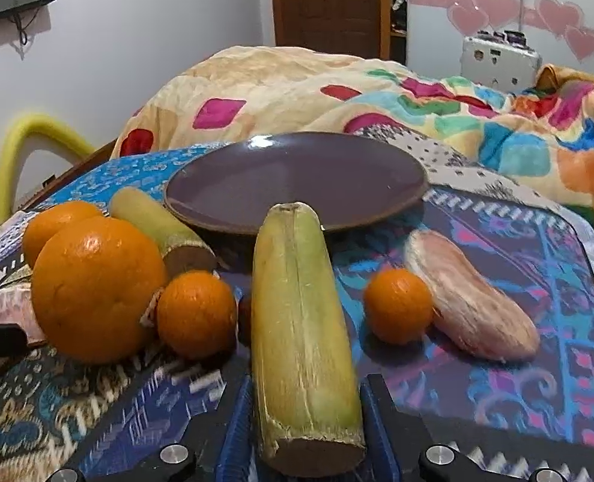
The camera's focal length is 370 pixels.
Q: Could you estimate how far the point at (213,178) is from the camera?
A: 296 mm.
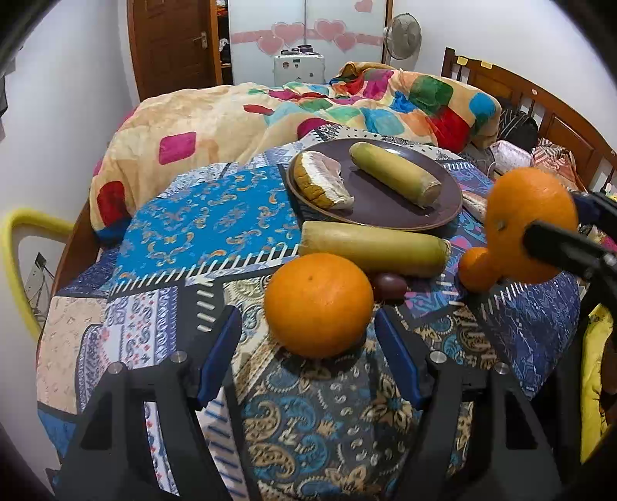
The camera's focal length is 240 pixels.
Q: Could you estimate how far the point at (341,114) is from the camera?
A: 526 mm.
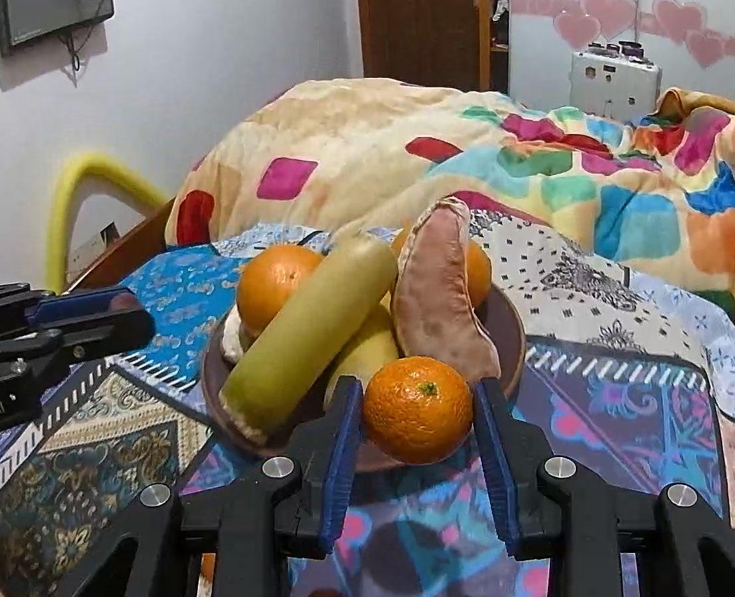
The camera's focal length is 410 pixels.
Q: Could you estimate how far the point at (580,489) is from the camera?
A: 65 mm.
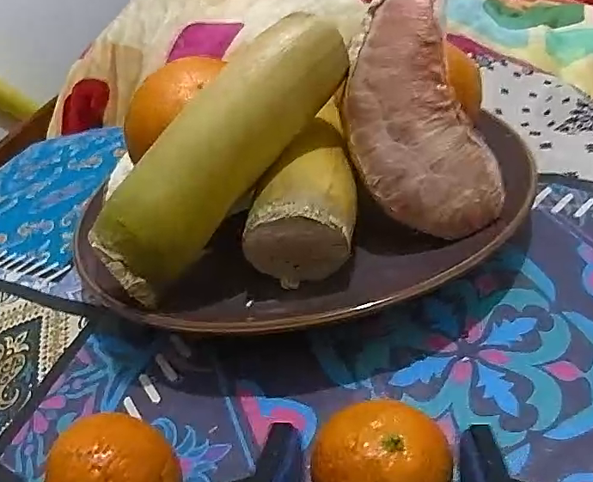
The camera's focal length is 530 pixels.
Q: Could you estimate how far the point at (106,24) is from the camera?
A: 1553 mm.
